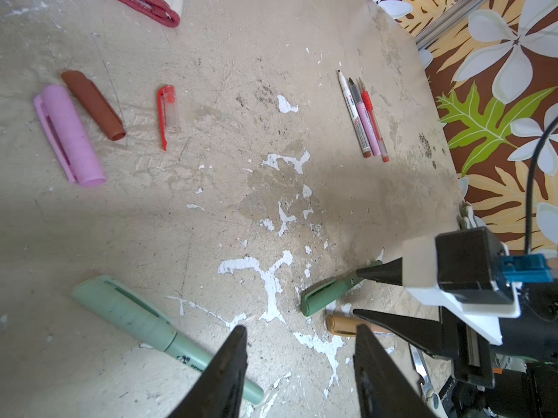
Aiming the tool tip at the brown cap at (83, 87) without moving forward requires 13.6cm left and 8.4cm up.
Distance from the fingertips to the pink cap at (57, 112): 17.9cm.
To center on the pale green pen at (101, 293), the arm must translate left.
